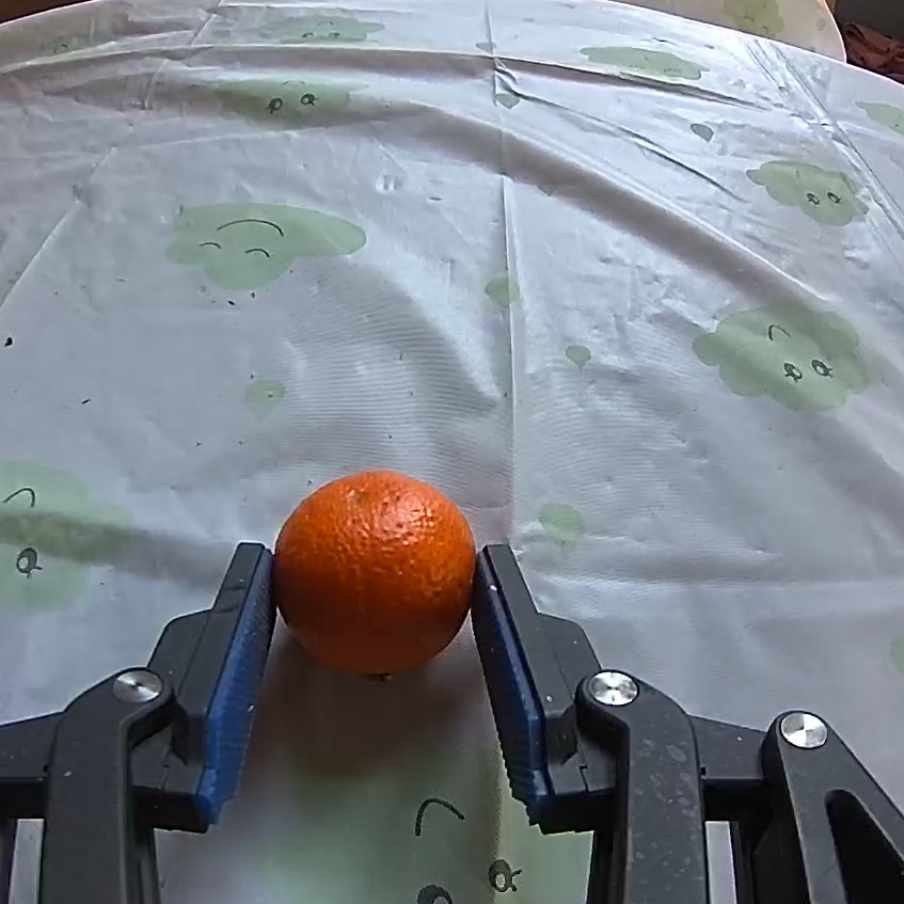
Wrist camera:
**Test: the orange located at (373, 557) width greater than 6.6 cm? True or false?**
false

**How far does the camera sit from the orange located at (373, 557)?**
11 cm

